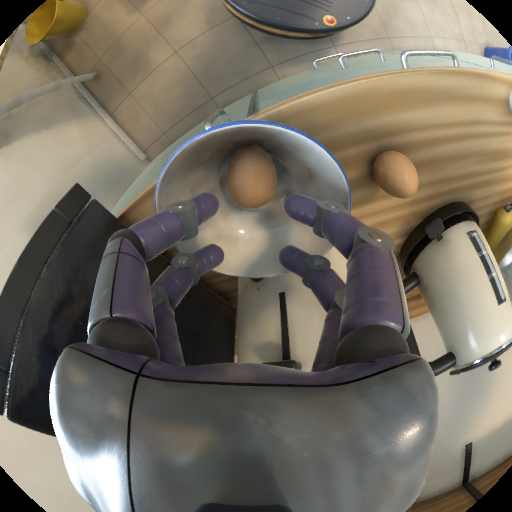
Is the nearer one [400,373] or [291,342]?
[400,373]

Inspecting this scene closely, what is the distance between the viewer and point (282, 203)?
0.198m

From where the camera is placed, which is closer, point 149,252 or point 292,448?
point 292,448

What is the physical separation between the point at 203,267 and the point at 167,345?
7.2cm

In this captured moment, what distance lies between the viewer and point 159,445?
0.016 meters

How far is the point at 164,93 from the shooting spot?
698mm

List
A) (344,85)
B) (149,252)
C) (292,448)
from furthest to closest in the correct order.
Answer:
(344,85)
(149,252)
(292,448)

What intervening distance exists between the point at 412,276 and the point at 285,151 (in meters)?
0.265

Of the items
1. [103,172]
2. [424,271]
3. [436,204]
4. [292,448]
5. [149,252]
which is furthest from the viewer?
[103,172]

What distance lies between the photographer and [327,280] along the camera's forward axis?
125 millimetres

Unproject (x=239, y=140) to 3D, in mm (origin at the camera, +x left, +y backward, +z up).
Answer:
(13, -138, 90)

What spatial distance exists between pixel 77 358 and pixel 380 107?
23.4cm

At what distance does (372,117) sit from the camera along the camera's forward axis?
128 mm

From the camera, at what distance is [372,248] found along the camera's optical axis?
74 millimetres

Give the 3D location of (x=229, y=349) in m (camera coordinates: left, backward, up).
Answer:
(0.047, -0.327, -0.167)

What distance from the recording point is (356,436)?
19 millimetres

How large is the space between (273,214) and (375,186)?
0.123m

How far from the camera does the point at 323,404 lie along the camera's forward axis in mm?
25

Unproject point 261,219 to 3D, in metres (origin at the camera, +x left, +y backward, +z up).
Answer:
(-0.006, -0.211, 0.039)

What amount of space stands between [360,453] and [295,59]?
1.114m

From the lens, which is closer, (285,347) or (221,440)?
(221,440)

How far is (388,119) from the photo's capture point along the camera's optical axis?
0.126m

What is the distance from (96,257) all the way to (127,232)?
0.141 m
